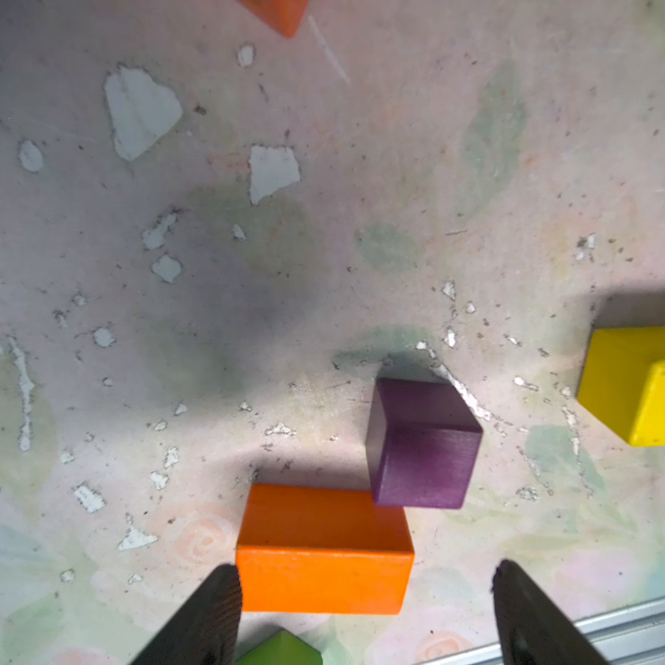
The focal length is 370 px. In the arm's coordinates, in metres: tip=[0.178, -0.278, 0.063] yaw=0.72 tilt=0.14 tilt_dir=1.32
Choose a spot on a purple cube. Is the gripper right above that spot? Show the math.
Purple cube: at (423, 437)
Going straight down, the gripper lands at: (354, 438)
Gap right in the picture ~ 0.018 m
Gap up in the picture ~ 0.019 m
Picture right, in the arm's axes = (cos(yaw), sin(yaw)) = (cos(0.72), sin(0.72)) = (0.752, 0.659)
Picture up, in the arm's axes = (-sin(yaw), cos(yaw)) = (-0.659, 0.752)
Move = gap right * picture right + gap up * picture up = 0.018 * (0.752, 0.659) + 0.019 * (-0.659, 0.752) = (0.001, 0.026) m
Target = tip + move = (0.178, -0.278) + (0.001, 0.026) = (0.179, -0.252) m
Length of the move = sqrt(0.001**2 + 0.026**2) = 0.026 m
Lined up (within 0.02 m)? 0.026 >= 0.02, so no
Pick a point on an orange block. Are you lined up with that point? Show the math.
Orange block: at (323, 546)
Going straight down, the gripper lands at: (354, 438)
Gap right in the picture ~ -0.013 m
Gap up in the picture ~ -0.021 m
Picture right, in the arm's axes = (cos(yaw), sin(yaw)) = (cos(0.72), sin(0.72)) = (0.752, 0.659)
Picture up, in the arm's axes = (-sin(yaw), cos(yaw)) = (-0.659, 0.752)
Move = gap right * picture right + gap up * picture up = -0.013 * (0.752, 0.659) + (-0.021) * (-0.659, 0.752) = (0.004, -0.024) m
Target = tip + move = (0.178, -0.278) + (0.004, -0.024) = (0.182, -0.302) m
Length of the move = sqrt(0.004**2 + (-0.024)**2) = 0.024 m
Lined up (within 0.02 m)? 0.024 >= 0.02, so no
